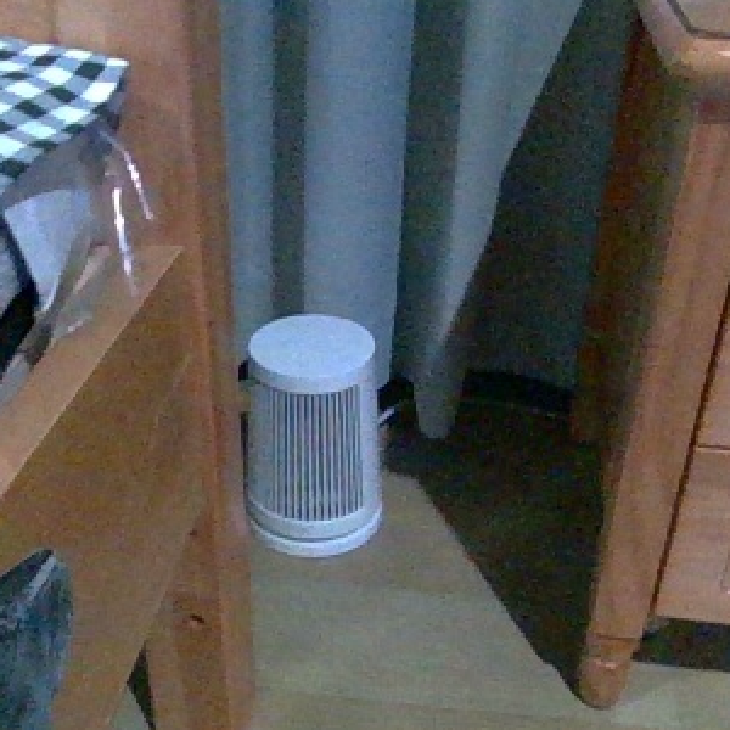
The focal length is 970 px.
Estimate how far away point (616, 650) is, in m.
0.681
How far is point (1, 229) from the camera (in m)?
0.344
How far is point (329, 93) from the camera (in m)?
0.807
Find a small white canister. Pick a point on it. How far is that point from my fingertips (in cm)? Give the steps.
Where the fingertips would meet: at (450, 594), depth ≈ 10.2 cm
Small white canister: at (312, 431), depth ≈ 83.2 cm
Forward = object depth - fingertip depth = 83.2 - 10.2 = 73.0 cm
Right of the fingertips ≈ -5.4 cm
Down from the fingertips ≈ 1.4 cm
Straight-line distance = √(forward² + right² + down²) = √(73.0² + (-5.4)² + 1.4²) = 73.2 cm
